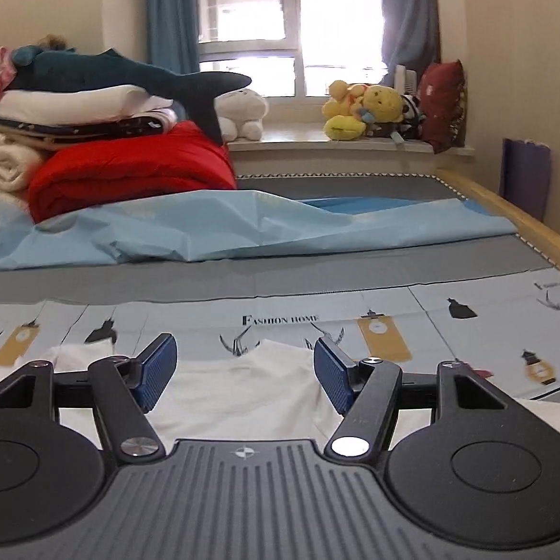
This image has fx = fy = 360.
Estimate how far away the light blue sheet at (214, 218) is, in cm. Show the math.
Real size ~ 16.0 cm
Edges: (214, 191), (215, 259)
Apparent size = sqrt((215 - 214)**2 + (259 - 191)**2) = 68 px
Depth = focal length * real size / apparent size = 360 * 16.0 / 68 = 84.7 cm
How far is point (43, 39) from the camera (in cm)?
103.0
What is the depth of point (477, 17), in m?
1.001
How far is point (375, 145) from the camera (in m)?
1.296
